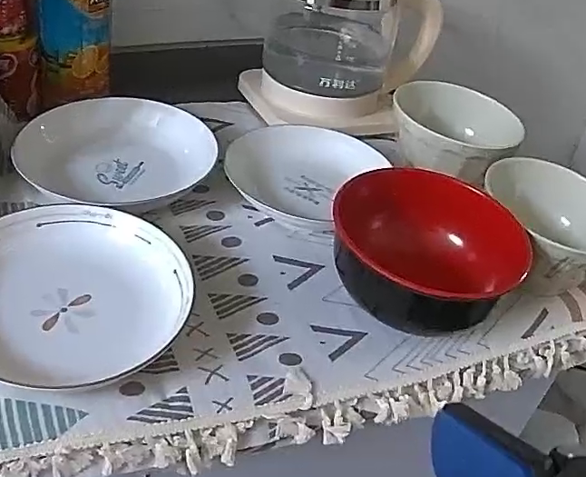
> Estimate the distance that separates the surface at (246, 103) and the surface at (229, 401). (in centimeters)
44.8 cm.
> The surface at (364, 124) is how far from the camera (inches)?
31.1 in.
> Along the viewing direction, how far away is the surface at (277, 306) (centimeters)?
55.8 cm.
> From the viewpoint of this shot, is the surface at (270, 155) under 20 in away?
No.
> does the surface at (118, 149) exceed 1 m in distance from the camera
No.
